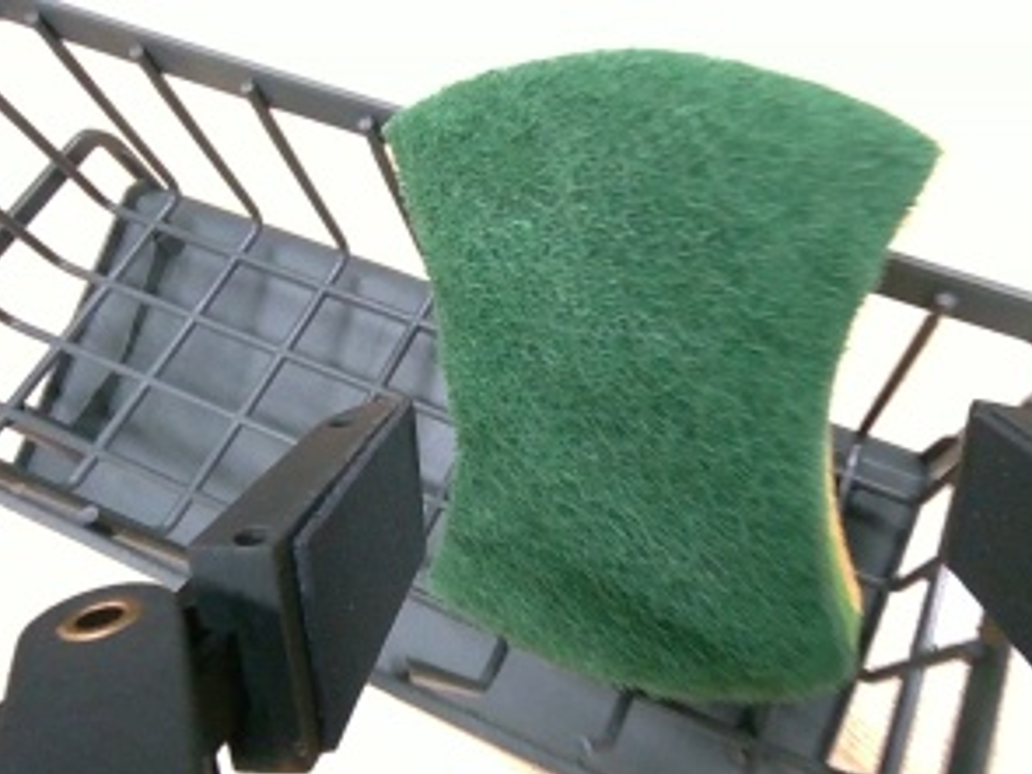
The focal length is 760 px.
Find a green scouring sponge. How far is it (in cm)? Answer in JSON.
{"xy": [659, 197], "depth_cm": 10.3}
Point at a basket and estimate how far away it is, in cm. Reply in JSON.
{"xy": [159, 288], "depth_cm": 20.9}
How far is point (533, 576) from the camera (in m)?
0.130
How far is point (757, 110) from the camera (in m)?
0.098
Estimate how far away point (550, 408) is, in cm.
11.7
